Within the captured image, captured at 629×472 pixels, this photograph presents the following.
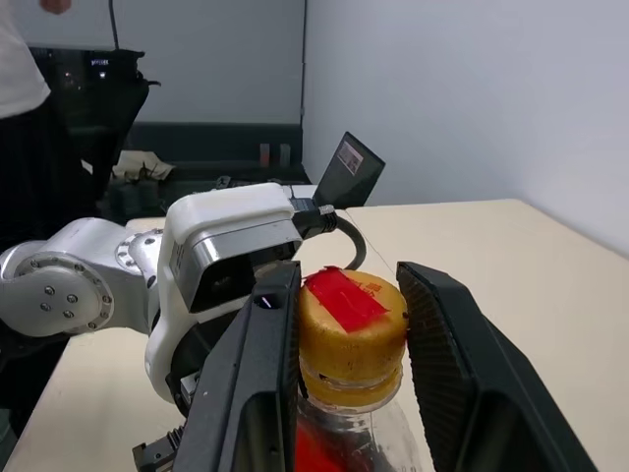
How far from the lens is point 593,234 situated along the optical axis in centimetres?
67.5

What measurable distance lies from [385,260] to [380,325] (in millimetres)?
500

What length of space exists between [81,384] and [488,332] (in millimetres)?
382

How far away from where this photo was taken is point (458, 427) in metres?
0.064

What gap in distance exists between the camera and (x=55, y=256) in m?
0.212

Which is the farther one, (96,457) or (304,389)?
(96,457)

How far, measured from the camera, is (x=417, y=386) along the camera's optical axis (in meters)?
0.083

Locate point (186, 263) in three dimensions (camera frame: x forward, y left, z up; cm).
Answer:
(13.2, 4.3, -0.8)

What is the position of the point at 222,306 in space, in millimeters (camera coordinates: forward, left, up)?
(149, 34, -26)

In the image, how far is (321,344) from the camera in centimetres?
8.4

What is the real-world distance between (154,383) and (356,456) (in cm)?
11.2

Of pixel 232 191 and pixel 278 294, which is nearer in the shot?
pixel 278 294

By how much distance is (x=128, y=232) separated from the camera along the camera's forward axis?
242 mm

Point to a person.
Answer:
(25,59)

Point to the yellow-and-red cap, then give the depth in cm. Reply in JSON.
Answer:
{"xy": [350, 329], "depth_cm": 8.3}

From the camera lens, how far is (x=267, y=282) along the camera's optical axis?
8.2 cm

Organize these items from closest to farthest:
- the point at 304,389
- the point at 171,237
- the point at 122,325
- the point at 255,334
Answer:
the point at 255,334 < the point at 304,389 < the point at 171,237 < the point at 122,325

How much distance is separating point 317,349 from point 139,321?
179 mm

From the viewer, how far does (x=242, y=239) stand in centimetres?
13.0
